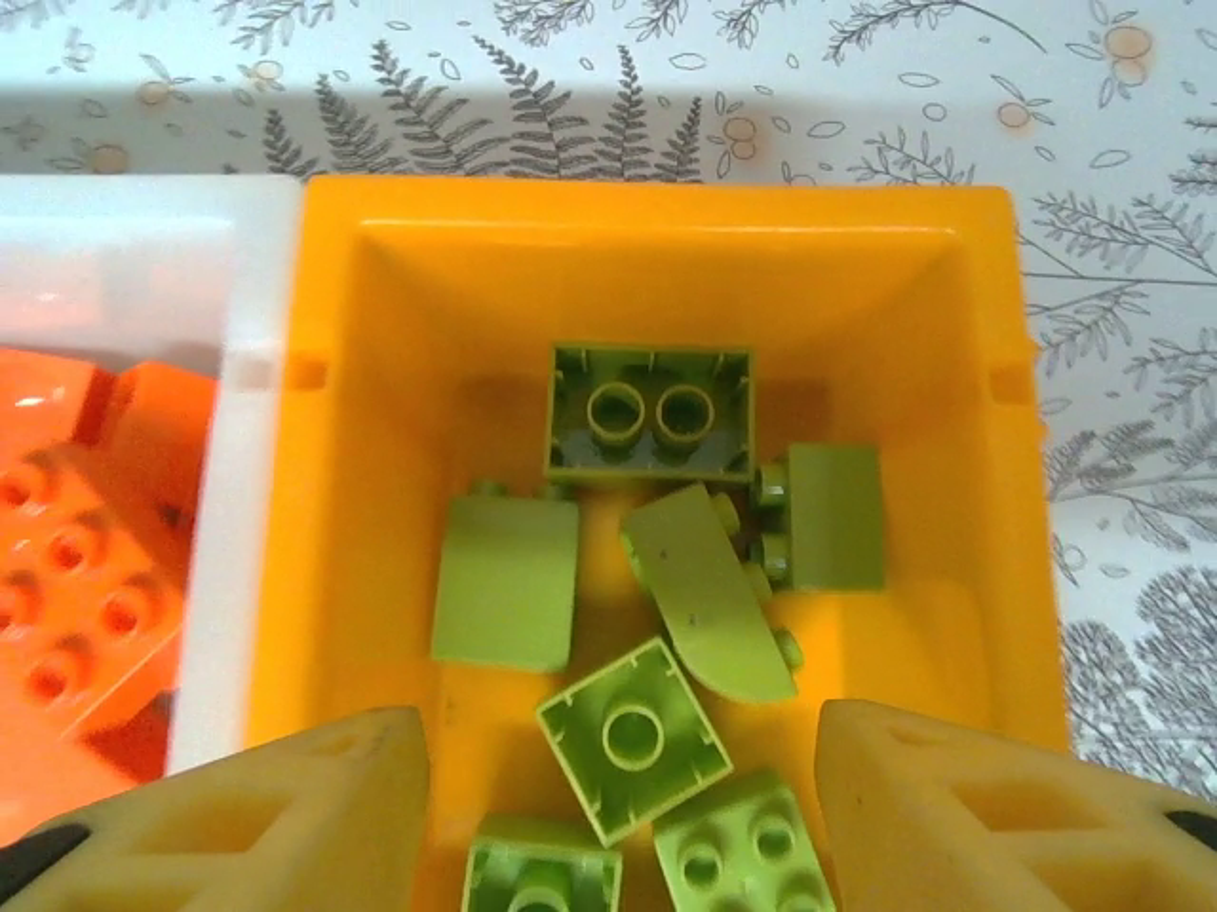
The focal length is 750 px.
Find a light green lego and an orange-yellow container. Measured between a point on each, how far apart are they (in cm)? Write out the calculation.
Light green lego: at (712, 597), depth ≈ 15.3 cm
Orange-yellow container: at (871, 299), depth ≈ 14.4 cm
Offset in the image plane ≈ 6.7 cm
Depth offset = 15.3 - 14.4 = 0.9 cm
Straight-line distance = √(offset in the image plane² + depth offset²) = √(6.7² + 0.9²) = 6.8 cm
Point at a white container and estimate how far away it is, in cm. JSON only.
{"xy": [124, 270], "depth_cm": 13.8}
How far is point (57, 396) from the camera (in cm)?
17.7
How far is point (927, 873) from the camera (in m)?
0.063
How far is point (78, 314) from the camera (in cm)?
15.6
